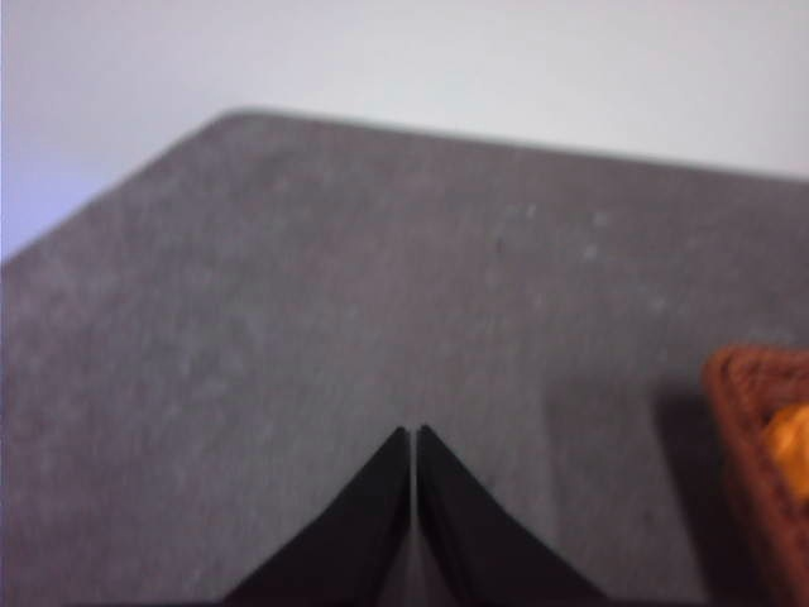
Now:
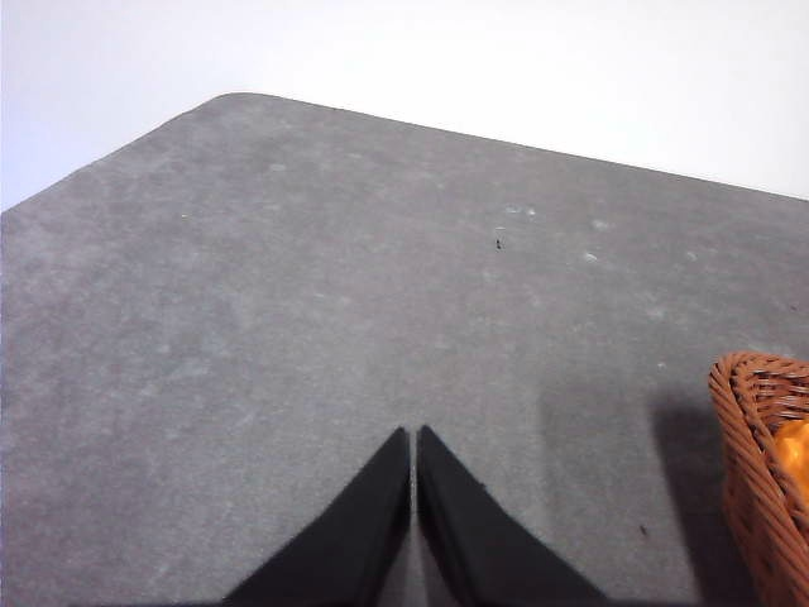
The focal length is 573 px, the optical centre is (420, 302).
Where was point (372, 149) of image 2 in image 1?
[372, 159]
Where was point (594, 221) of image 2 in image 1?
[593, 217]
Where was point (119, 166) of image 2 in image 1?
[130, 193]
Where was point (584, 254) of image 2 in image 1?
[584, 251]
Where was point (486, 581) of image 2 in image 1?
on the gripper
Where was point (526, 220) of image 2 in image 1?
[526, 220]
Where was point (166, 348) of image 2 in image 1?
[186, 368]
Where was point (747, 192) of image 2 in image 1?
[746, 177]
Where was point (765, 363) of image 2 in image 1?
[756, 355]
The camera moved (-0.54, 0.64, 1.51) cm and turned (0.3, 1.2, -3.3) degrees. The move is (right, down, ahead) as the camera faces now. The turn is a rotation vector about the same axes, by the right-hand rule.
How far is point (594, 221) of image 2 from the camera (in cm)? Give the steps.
Match in image 1: (593, 217)
Lens distortion: small
Without the rotation = (593, 217) rotated by (-0.3, -1.2, 3.3) degrees = (584, 230)
Disparity in x = 584 − 594 = -10 px
Pixels from centre = 584 − 420 = 164 px
Depth = (focal length × move right − pixels from centre × move ahead) ÷ disparity = (573 × (-0.54) − 164 × 1.51) ÷ (-10) = (-309.42 − 247.64) ÷ (-10) = -557.06 ÷ (-10) = 55.7 cm
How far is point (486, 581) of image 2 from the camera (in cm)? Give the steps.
Match in image 1: it moves with the camera, so can't triangulate
Estimated depth ≈ 7.2 cm
